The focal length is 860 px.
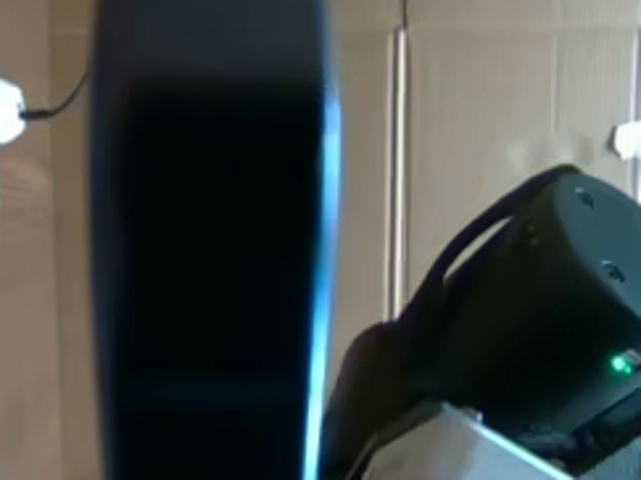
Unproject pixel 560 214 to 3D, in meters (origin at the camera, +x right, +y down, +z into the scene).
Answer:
(0.064, -0.007, 0.243)

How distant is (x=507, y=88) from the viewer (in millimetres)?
1103

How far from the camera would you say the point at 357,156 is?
109.3 cm

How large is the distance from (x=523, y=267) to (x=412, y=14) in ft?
2.906

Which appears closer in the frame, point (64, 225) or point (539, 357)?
point (539, 357)

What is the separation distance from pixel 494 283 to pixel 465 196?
871 mm

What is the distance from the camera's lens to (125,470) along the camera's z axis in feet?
0.185

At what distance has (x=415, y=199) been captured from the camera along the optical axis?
3.633 feet

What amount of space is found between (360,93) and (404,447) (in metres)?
0.936

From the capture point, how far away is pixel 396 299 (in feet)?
3.676

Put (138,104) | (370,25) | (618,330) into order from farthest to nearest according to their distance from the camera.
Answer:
(370,25)
(618,330)
(138,104)

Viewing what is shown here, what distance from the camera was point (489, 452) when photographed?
0.164 meters

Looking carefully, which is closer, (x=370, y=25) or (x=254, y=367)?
(x=254, y=367)

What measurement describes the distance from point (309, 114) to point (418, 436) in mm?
135

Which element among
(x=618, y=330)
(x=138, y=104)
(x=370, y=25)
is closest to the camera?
(x=138, y=104)

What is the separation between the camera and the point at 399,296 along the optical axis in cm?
112.0

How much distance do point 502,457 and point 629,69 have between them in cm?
104.5

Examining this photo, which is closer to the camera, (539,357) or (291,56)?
(291,56)

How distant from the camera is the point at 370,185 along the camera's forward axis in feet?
3.607

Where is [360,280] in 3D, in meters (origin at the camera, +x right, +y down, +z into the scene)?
(0.046, 0.052, 1.112)

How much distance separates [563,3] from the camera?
109.8cm

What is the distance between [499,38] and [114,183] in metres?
1.099

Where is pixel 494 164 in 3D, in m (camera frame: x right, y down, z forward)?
(0.214, -0.095, 1.113)
